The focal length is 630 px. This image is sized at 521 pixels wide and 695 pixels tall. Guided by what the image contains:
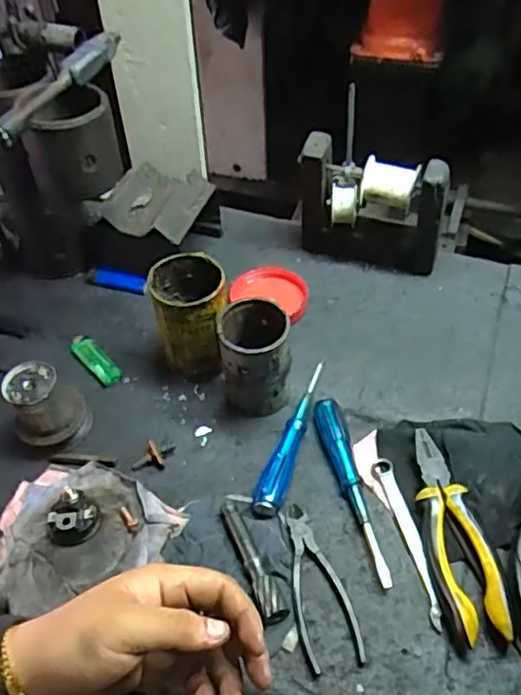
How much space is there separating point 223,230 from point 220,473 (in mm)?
380

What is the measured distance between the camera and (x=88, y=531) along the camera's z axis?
1.830ft

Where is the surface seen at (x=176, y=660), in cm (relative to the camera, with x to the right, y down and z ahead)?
(-4.8, 18.3, 34.7)

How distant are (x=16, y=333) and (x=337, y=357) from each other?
15.39 inches

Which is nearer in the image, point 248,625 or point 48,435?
point 248,625

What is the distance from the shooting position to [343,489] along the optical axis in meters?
0.572

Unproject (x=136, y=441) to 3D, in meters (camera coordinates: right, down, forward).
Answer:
(-0.128, 0.101, 0.639)

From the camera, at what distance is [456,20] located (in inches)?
40.97

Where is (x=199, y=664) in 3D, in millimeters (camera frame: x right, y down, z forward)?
(-36, 187, 349)

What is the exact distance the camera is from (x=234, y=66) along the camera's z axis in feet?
3.988

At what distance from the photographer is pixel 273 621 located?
491mm

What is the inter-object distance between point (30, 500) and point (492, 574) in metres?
0.426

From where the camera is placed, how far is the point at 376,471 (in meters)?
0.594

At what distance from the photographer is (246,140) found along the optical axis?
1.328 m

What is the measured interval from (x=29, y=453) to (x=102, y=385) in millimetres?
106

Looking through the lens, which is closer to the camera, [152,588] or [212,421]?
[152,588]

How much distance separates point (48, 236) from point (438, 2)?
580mm

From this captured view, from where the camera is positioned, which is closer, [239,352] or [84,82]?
[239,352]

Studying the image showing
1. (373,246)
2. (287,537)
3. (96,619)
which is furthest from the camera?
(373,246)

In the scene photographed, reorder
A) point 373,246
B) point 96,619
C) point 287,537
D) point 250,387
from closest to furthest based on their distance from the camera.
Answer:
1. point 96,619
2. point 287,537
3. point 250,387
4. point 373,246

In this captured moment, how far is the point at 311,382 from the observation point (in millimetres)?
668

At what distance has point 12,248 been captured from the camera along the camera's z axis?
852 mm

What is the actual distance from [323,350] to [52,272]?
36.7 cm
